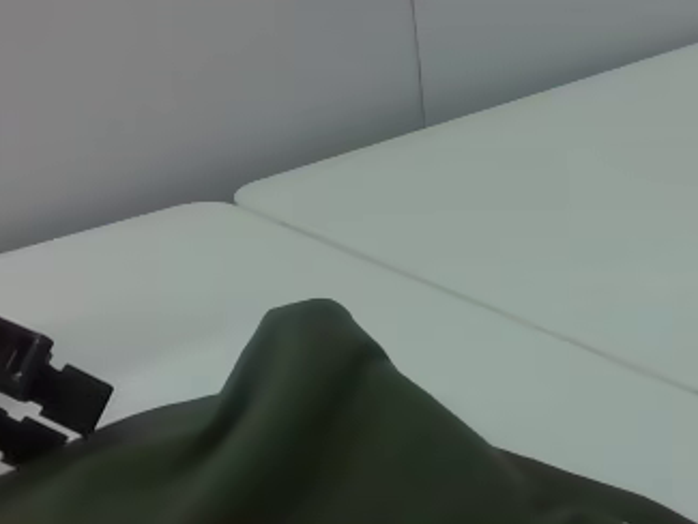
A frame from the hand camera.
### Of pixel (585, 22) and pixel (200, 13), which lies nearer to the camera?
pixel (200, 13)

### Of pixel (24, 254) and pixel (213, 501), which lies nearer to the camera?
pixel (213, 501)

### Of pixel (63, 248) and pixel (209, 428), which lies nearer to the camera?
pixel (209, 428)

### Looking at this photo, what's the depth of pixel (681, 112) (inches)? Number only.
34.6

